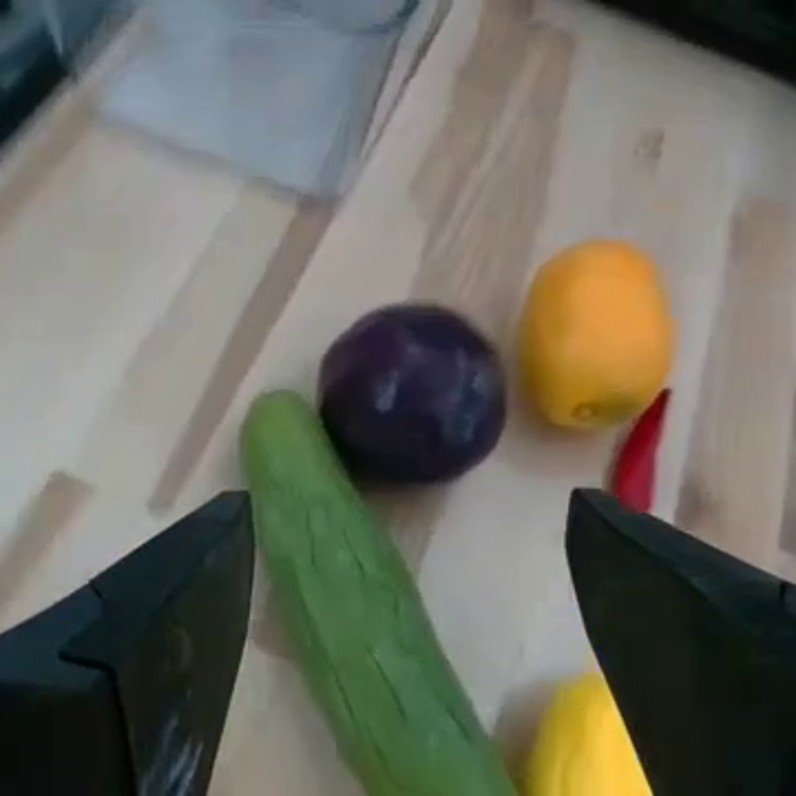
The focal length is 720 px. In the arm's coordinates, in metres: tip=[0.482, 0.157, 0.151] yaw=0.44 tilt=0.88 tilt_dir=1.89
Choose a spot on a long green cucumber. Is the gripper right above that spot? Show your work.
Long green cucumber: pixel (348, 587)
Spot straight below the gripper: (321, 664)
Offset right in the image ≈ 0.007 m
Offset up in the image ≈ 0.022 m
Image right, in the arm's axes = (cos(yaw), sin(yaw)) = (cos(0.44), sin(0.44)) = (0.905, 0.426)
Image up, in the arm's axes = (-sin(yaw), cos(yaw)) = (-0.426, 0.905)
Move = offset right × image right + offset up × image up = 0.007 × (0.905, 0.426) + 0.022 × (-0.426, 0.905) = (-0.003, 0.023) m
New position = tip + move = (0.482, 0.157) + (-0.003, 0.023) = (0.479, 0.180) m
Length of the move = √((-0.003)² + 0.023²) = 0.023 m
Lined up (within 0.02 m)? 0.023 ≥ 0.02, so no
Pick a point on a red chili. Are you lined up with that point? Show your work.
Red chili: pixel (640, 449)
Spot straight below the gripper: (321, 664)
Offset right in the image ≈ 0.126 m
Offset up in the image ≈ 0.087 m
Image right, in the arm's axes = (cos(yaw), sin(yaw)) = (cos(0.44), sin(0.44)) = (0.905, 0.426)
Image up, in the arm's axes = (-sin(yaw), cos(yaw)) = (-0.426, 0.905)
Move = offset right × image right + offset up × image up = 0.126 × (0.905, 0.426) + 0.087 × (-0.426, 0.905) = (0.077, 0.132) m
New position = tip + move = (0.482, 0.157) + (0.077, 0.132) = (0.559, 0.289) m
Length of the move = √(0.077² + 0.132²) = 0.153 m
Lined up (within 0.02 m)? 0.153 ≥ 0.02, so no
